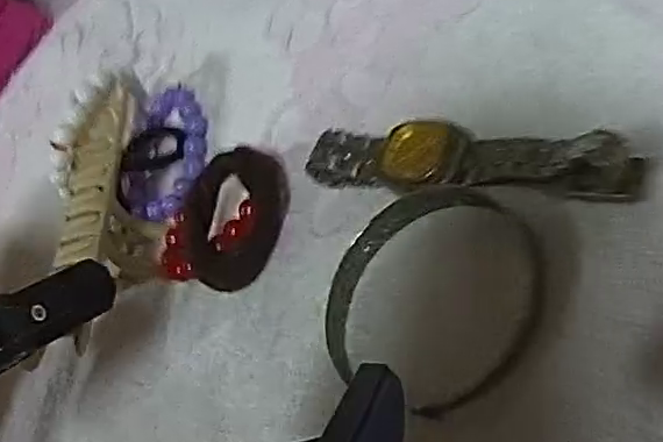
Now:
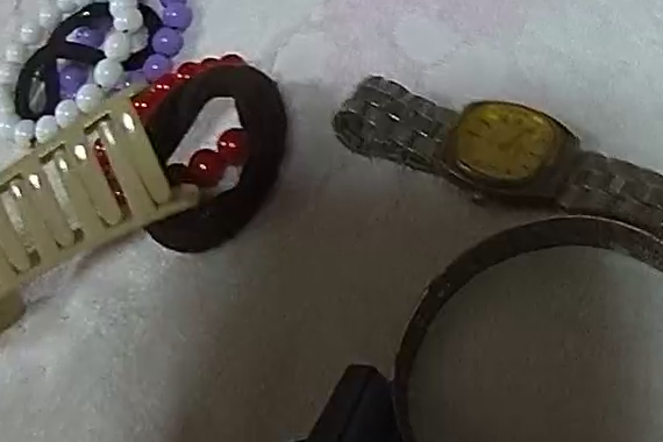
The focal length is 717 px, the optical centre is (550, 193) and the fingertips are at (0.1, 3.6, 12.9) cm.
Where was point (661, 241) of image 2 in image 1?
[529, 187]
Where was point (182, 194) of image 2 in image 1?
[222, 256]
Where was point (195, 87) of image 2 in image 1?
[211, 177]
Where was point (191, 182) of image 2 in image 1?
[226, 245]
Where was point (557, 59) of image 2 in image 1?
[450, 73]
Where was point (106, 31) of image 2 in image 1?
[151, 155]
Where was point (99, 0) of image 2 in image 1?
[141, 132]
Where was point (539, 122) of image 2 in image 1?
[436, 129]
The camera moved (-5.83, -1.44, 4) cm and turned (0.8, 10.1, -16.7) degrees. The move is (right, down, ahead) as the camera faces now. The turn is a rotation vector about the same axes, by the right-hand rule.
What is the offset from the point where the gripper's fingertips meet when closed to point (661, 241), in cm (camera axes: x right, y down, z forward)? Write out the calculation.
Same point in image 1: (529, 187)
Lens distortion: small
Without the rotation = (529, 187) rotated by (-0.8, -10.1, 16.7) degrees = (404, 172)
Parallax in x = 404 - 661 = -257 px
Pixels from centre = 404 - 550 = -146 px
Depth = (focal length × move right - pixels from centre × move ahead) / parallax = (717 × (-5.83) - (-146) × 4) / (-257) = (-4180.11 - (-584)) / (-257) = -3596.11 / (-257) = 14.0 cm
Right of the camera = (x - centre x) × depth / focal length = (661 - 550) × 14.0 / 717 = 2.2 cm
Down from the camera = (y - centre y) × depth / focal length = (241 - 193) × 14.0 / 717 = 0.9 cm
From the fingertips = (right, down, depth) - fingertips = (2.2, 0.9, 14.0) - (0.1, 3.6, 12.9) = (2.1, -2.7, 1.1) cm
Between the fingers? no
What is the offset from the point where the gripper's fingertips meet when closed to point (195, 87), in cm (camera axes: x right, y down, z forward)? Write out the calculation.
Same point in image 1: (211, 177)
Lens distortion: noticeable, but triangulation still works here
Without the rotation = (211, 177) rotated by (-0.8, -10.1, 16.7) degrees = (63, 59)
Parallax in x = 63 - 195 = -132 px
Pixels from centre = 63 - 550 = -487 px
Depth = (focal length × move right - pixels from centre × move ahead) / parallax = (717 × (-5.83) - (-487) × 4) / (-132) = (-4180.11 - (-1948)) / (-132) = -2232.11 / (-132) = 16.9 cm
Right of the camera ≈ -9.3 cm
Down from the camera ≈ -2.8 cm
From the fingertips = (right, down, depth) - fingertips = (-9.3, -2.8, 16.9) - (0.1, 3.6, 12.9) = (-9.4, -6.4, 4.0) cm
Between the fingers? no
